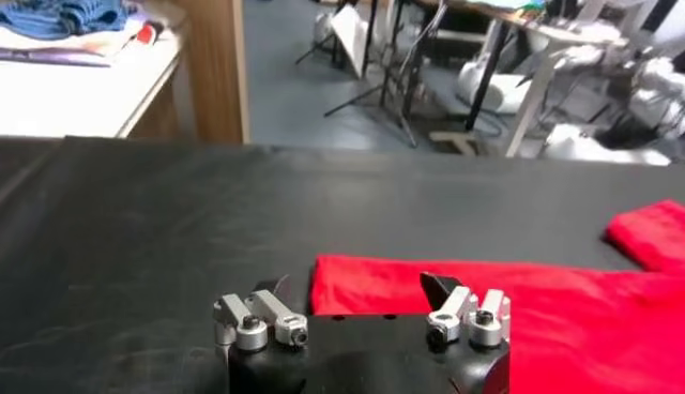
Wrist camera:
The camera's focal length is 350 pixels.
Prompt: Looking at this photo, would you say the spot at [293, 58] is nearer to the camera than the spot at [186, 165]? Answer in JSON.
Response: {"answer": false}

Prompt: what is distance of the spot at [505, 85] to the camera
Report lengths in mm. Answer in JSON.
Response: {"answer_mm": 2519}

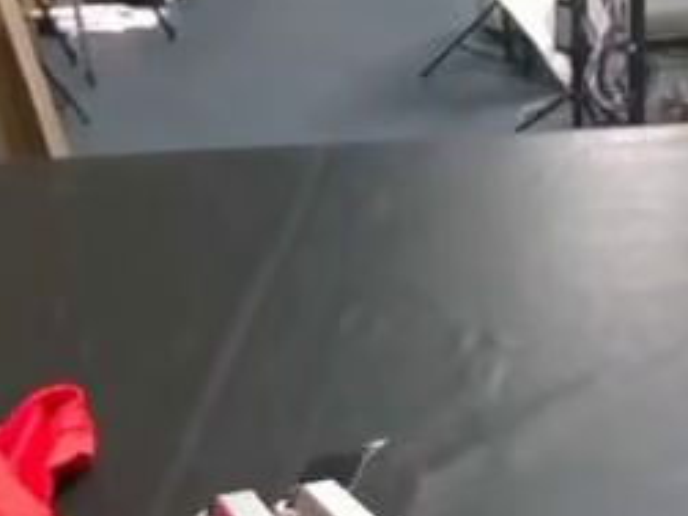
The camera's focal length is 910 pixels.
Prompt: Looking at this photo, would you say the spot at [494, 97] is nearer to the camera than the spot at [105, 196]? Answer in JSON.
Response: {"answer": false}

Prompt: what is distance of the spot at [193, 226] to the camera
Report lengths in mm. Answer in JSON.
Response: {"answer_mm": 564}

